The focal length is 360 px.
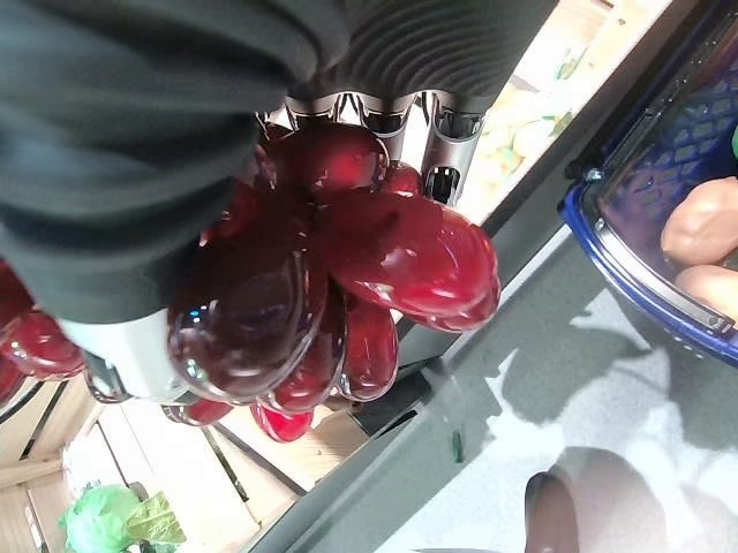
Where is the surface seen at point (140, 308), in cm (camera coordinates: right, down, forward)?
(-3.5, 0.2, 6.0)

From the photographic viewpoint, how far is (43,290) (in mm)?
53

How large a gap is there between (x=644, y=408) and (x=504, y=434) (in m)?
0.212

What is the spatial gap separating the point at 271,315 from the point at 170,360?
0.021 metres

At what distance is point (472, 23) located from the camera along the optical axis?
8.0 centimetres

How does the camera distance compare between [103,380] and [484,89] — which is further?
[484,89]

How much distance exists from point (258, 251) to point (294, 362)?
23mm

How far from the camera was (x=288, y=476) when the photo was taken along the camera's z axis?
1.259 ft

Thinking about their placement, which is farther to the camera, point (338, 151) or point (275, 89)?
point (338, 151)

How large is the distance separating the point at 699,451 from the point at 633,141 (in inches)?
17.74

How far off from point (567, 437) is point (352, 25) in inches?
27.27

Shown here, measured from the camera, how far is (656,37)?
272 millimetres

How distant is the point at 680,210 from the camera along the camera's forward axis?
1.278ft

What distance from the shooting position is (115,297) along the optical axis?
0.057 m

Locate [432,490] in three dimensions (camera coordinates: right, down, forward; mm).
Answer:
(158, 373, 721)

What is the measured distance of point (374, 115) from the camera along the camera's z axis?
11.2 cm

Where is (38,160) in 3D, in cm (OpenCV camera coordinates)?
(-4.1, -1.8, 4.8)

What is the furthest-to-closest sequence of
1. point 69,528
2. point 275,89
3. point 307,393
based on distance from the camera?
point 69,528 → point 307,393 → point 275,89

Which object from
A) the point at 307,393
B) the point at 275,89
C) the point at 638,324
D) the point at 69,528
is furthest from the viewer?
the point at 638,324

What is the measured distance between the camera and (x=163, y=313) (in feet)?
0.211

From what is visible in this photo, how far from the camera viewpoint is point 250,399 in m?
0.072

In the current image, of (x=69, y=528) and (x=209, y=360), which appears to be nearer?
(x=209, y=360)

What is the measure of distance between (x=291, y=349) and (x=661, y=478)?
0.678 meters
